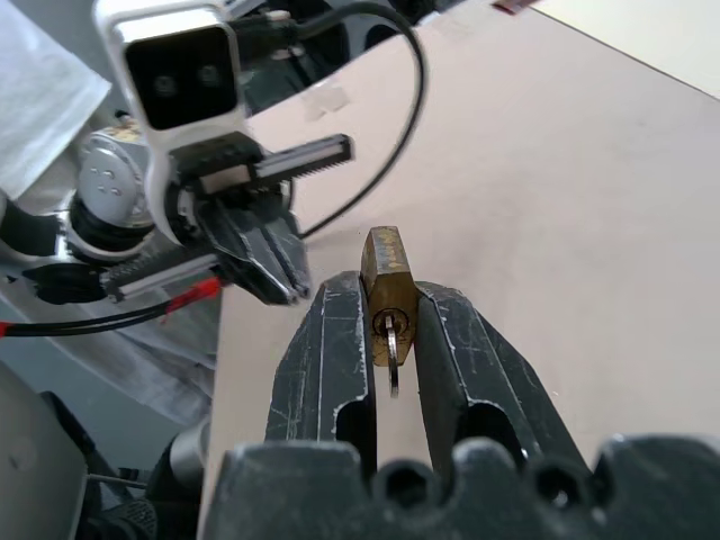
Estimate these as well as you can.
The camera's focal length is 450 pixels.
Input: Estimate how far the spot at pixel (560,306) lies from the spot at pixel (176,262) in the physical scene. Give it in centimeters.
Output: 19.6 cm.
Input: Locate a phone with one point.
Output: Phone not visible.
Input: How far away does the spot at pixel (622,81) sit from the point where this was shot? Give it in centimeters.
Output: 34.5 cm.
